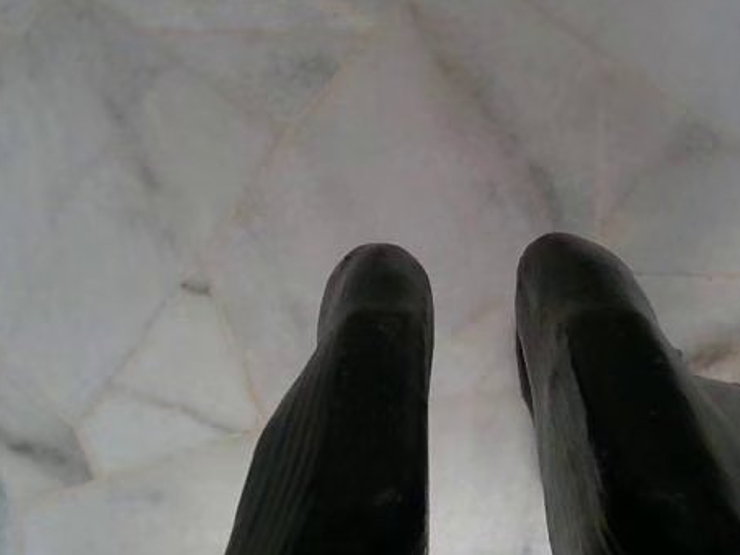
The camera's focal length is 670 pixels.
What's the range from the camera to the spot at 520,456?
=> Roughly 62.7cm.
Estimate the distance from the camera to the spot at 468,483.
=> Roughly 63.8cm.
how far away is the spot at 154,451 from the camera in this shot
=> Roughly 71.9cm.
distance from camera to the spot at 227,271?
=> Roughly 69.7cm.
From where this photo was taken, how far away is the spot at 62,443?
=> Roughly 74.2cm.
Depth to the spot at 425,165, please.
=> Roughly 64.6cm.
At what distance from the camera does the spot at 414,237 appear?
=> Roughly 65.1cm.
